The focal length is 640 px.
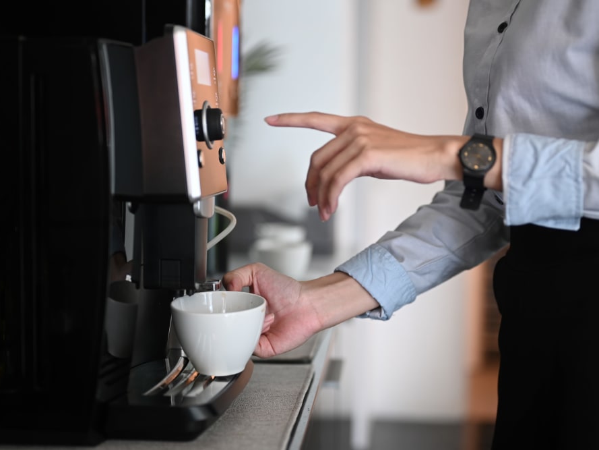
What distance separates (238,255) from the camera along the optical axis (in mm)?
2418

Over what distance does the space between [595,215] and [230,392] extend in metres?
0.41

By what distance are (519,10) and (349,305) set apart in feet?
1.41

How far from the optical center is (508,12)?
824 mm

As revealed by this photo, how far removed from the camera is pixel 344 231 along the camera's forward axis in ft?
8.86

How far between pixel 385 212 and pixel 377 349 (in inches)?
24.3

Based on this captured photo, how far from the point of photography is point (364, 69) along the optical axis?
2781mm

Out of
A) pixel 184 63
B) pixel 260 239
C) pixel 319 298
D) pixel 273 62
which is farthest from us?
pixel 273 62

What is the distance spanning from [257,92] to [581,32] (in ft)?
6.70

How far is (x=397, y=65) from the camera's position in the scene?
110 inches

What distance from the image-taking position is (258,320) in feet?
2.20

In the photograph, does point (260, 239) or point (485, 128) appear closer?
point (485, 128)

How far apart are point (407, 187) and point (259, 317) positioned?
2222mm

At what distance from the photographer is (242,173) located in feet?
8.75

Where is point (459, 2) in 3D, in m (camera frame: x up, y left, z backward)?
(0.96, -0.69, -2.77)

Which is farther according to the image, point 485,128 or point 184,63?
point 485,128

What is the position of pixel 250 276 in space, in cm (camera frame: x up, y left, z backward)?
(-7, 6, -85)

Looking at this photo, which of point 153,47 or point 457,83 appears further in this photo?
point 457,83

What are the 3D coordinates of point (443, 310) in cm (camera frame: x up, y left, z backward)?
(-38, -64, -284)

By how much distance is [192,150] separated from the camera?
0.61 meters

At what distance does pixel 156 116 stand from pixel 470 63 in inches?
18.3

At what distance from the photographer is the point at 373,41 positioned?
2.79 meters

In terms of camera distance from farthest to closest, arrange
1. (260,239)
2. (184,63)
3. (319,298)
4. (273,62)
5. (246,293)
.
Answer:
(273,62) > (260,239) > (319,298) > (246,293) > (184,63)
